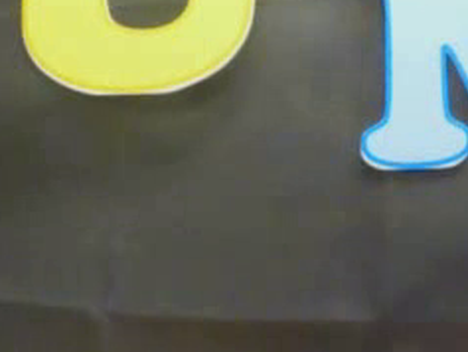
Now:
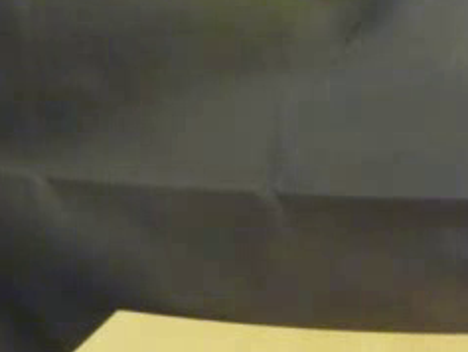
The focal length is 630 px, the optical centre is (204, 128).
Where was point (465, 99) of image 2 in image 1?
[293, 218]
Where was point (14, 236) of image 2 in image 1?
out of view
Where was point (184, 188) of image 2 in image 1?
[17, 302]
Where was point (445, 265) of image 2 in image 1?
out of view
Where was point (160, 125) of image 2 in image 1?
out of view
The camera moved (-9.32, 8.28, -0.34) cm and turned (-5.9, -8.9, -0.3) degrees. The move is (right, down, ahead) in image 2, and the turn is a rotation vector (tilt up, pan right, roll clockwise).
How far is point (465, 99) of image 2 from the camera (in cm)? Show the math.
In image 1: (293, 218)
Lens distortion: too large to triangulate
Depth: about 68.4 cm
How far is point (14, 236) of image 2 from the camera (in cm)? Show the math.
In image 1: out of view, so can't triangulate
Depth: about 90.9 cm
